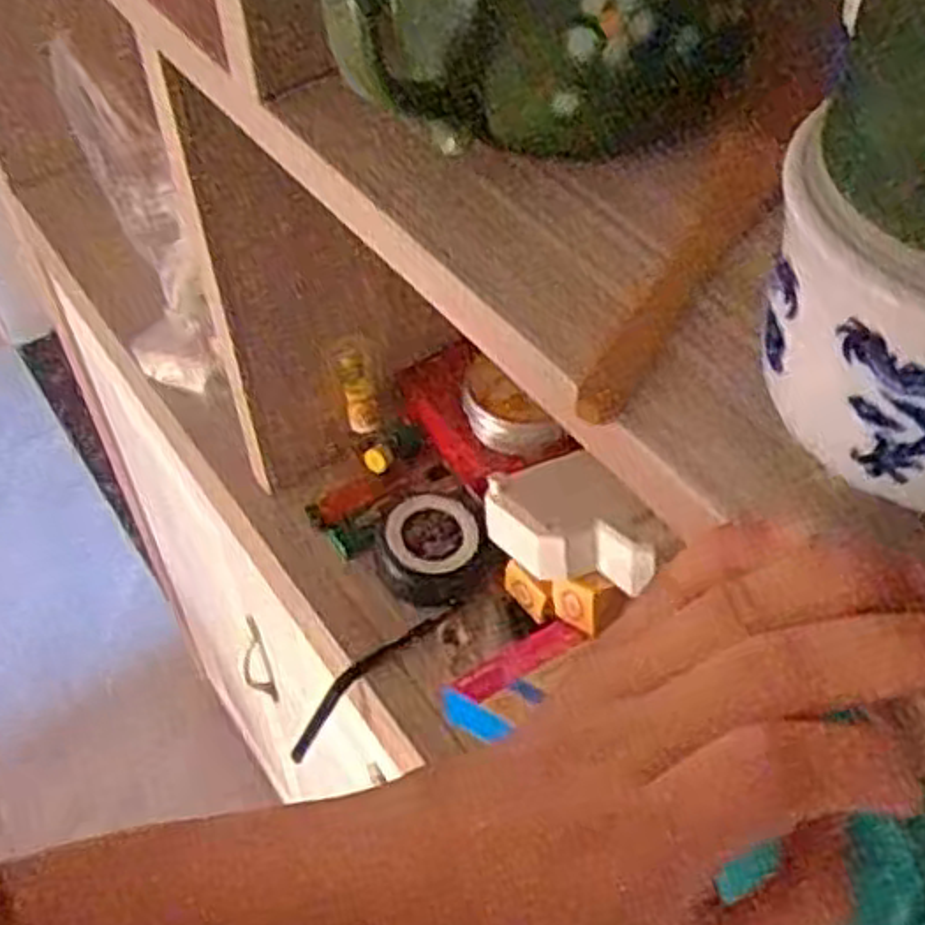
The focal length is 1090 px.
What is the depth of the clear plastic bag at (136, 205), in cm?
72.7
